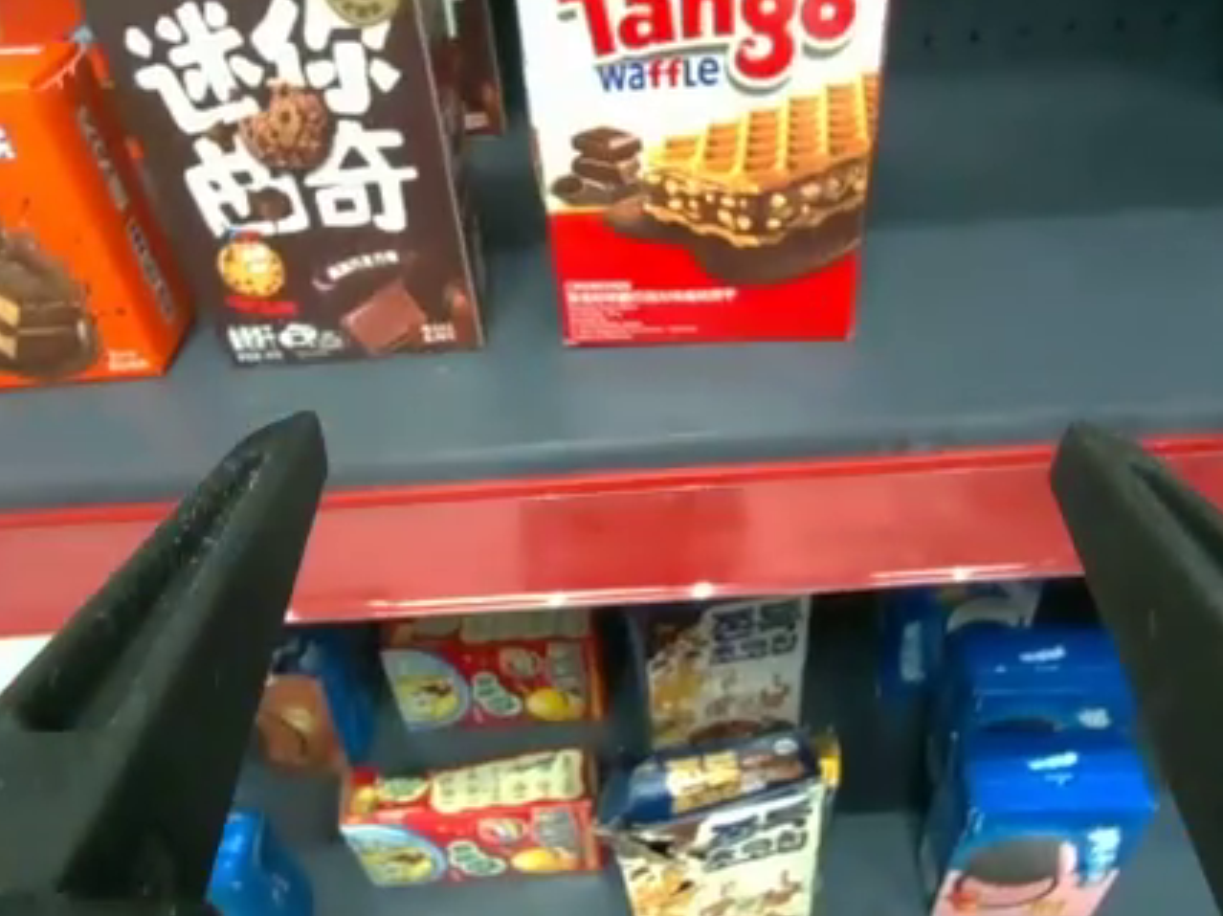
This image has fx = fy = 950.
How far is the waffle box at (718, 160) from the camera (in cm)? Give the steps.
Real size ≈ 9.9 cm
Opposite edges: (538, 160), (874, 160)
Size in pixels = 874 − 538 = 336 px
Depth = focal length × real size / size in pixels = 950 × 9.9 / 336 = 28.0 cm
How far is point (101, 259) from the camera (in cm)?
29.7
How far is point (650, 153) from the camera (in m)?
0.279
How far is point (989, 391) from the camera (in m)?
0.301
